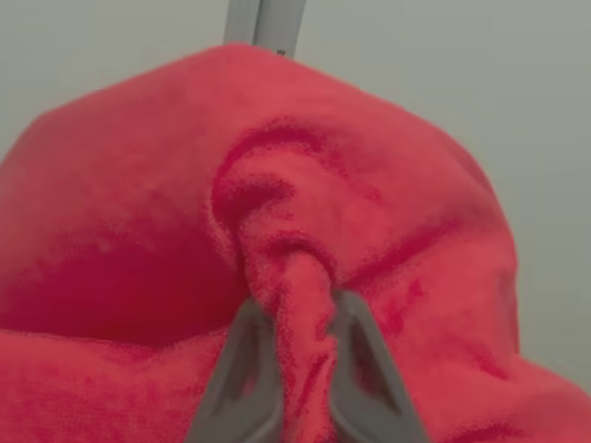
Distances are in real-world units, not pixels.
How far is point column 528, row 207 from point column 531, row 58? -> I get 8.2 inches.
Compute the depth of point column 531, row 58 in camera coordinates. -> Point column 531, row 58 sits about 30.7 inches away.
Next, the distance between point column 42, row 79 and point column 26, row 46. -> 1.1 inches or so.
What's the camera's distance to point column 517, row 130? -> Somewhere near 32.4 inches.
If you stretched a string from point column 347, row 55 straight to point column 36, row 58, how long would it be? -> 11.3 inches or so.
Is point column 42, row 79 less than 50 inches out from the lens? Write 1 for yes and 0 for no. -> 1
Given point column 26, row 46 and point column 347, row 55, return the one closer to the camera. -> Looks like point column 26, row 46.
